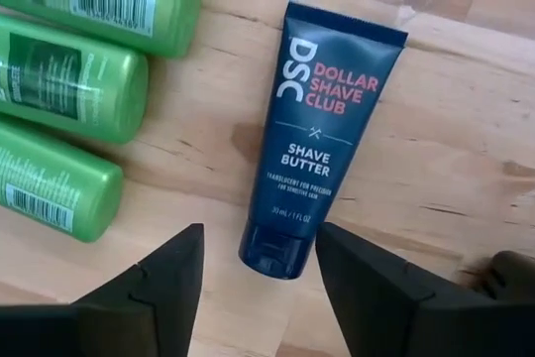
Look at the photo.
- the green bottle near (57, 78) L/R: Left.
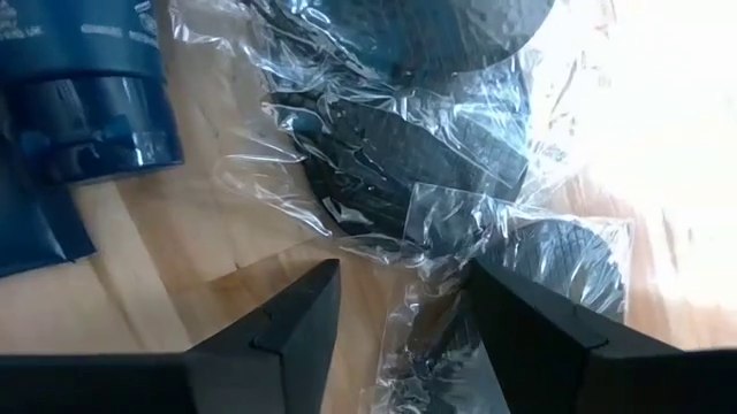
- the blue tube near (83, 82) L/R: Left.
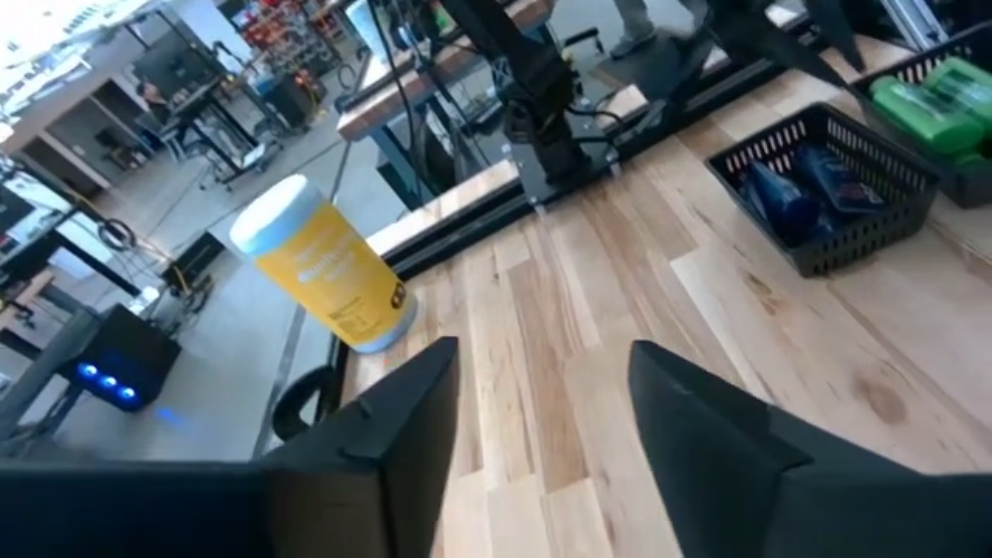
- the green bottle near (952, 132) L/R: Right.
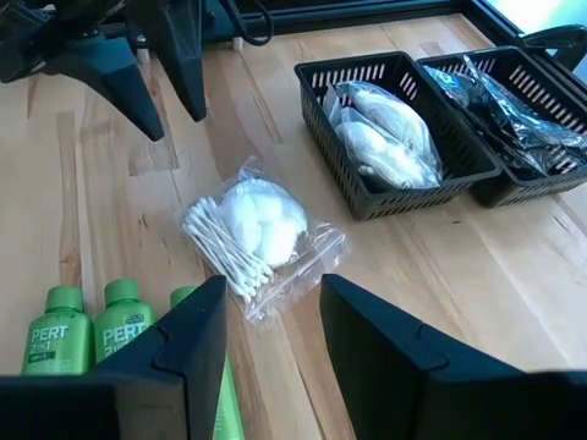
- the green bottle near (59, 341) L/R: Left.
